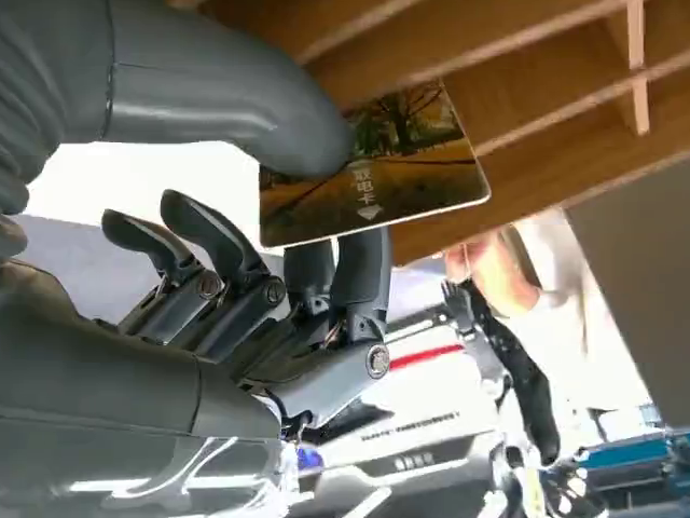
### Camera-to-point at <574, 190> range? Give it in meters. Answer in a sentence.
In camera coordinates, the point at <574, 190> has a depth of 0.16 metres.

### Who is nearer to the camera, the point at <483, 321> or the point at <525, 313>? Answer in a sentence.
For the point at <483, 321> versus the point at <525, 313>, closer to the camera is the point at <525, 313>.

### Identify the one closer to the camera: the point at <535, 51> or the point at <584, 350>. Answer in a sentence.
Between the point at <535, 51> and the point at <584, 350>, the one that comes first in depth is the point at <535, 51>.

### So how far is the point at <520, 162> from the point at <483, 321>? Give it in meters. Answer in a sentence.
From the point at <520, 162> to the point at <483, 321> it is 1.84 metres.

